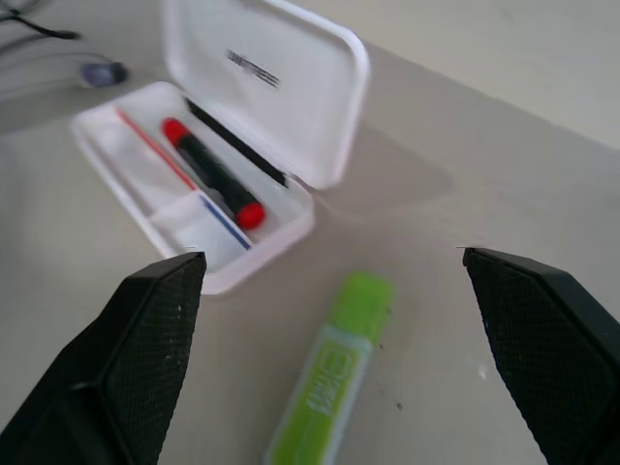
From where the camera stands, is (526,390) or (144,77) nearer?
(526,390)

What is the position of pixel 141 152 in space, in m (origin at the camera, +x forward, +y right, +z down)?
(0.280, -0.120, -0.058)

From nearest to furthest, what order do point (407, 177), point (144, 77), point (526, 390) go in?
1. point (526, 390)
2. point (407, 177)
3. point (144, 77)

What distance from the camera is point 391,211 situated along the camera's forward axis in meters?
0.235

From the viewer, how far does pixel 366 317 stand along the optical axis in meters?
0.179

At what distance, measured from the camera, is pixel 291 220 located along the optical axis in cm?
23.5

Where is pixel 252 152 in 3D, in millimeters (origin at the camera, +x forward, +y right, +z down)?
(260, -36, -54)

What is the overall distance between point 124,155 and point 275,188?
0.120 m

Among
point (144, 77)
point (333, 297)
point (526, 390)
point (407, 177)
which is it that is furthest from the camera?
point (144, 77)

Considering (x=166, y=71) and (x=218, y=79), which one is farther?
(x=166, y=71)

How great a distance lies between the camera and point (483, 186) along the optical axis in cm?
24.7

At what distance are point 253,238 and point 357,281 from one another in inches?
2.77

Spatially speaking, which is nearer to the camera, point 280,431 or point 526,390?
point 526,390

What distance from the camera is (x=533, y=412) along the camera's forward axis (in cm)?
7.2

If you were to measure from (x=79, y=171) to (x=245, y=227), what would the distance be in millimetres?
137

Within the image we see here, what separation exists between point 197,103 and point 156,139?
0.143 ft

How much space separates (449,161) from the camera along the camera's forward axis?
263 mm

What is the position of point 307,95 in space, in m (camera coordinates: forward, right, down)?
(0.210, 0.001, -0.075)

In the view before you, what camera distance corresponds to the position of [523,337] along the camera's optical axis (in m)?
0.076

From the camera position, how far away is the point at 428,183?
0.250m

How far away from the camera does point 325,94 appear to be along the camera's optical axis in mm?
199

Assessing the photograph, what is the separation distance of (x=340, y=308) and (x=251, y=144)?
13.8 centimetres

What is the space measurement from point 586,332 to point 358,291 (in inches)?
5.08
